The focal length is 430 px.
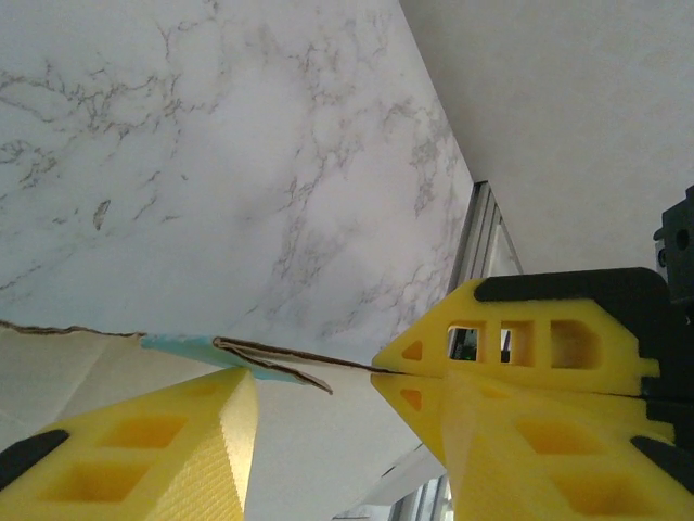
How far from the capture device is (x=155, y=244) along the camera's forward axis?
0.205 metres

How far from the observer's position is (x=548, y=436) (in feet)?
0.234

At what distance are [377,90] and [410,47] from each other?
11.6 centimetres

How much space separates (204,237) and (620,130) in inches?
21.70

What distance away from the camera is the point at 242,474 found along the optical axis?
85 millimetres

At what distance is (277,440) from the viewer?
0.816 feet

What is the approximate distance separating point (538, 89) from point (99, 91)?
514 mm

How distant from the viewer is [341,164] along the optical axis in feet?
1.115

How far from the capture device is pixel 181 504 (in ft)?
0.185

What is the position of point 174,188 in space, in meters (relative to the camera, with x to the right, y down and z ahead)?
(-0.087, -0.036, 0.216)

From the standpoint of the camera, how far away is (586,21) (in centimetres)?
46.4

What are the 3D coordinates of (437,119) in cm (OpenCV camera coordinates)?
(11.3, -17.0, 52.0)

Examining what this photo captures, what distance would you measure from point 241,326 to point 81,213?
0.100 m

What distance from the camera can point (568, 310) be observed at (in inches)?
3.65

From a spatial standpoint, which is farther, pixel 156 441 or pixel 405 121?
pixel 405 121

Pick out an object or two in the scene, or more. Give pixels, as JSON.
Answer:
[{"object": "thin turquoise strip", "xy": [179, 347]}]

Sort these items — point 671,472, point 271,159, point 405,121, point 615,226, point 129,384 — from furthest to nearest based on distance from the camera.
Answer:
point 615,226, point 405,121, point 271,159, point 129,384, point 671,472

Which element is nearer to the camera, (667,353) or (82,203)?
(667,353)
